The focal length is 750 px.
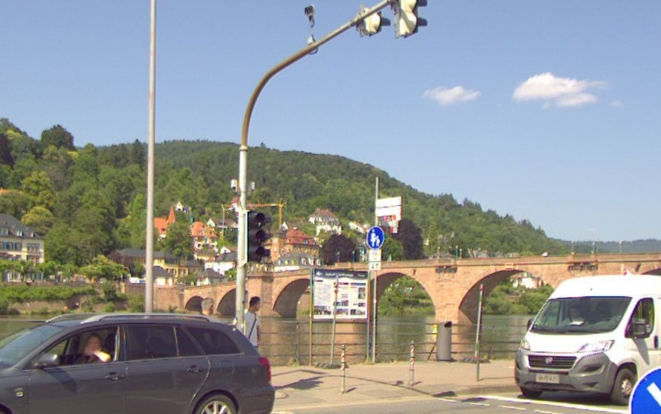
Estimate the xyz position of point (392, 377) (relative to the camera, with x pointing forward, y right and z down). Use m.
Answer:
(15.82, 1.28, 3.45)

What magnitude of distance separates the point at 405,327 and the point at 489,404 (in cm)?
888

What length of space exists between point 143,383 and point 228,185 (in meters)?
5.81

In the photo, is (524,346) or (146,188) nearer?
(146,188)

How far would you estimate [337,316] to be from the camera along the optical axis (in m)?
19.6

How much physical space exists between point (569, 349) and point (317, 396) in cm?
478

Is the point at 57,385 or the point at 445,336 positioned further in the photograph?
the point at 445,336

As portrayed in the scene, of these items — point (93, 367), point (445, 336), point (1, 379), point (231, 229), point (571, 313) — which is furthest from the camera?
point (445, 336)

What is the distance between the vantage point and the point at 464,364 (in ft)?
63.7

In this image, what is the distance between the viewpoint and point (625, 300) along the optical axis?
49.6 ft

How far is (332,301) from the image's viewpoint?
1940 cm

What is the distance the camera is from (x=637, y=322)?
14.8 m

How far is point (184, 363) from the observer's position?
8.19 m

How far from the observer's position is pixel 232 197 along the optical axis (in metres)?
13.2

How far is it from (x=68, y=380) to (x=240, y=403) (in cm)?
226

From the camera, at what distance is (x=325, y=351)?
18406mm

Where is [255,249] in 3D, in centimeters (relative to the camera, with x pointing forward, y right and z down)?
(1301, -132, 70)

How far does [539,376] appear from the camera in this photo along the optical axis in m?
14.7

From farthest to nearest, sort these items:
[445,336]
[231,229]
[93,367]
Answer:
[445,336] > [231,229] > [93,367]

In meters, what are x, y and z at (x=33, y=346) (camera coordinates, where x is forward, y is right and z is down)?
(7.19, -3.02, 1.33)

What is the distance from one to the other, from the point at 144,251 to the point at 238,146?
2.64m

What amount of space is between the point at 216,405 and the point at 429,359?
12.4 meters
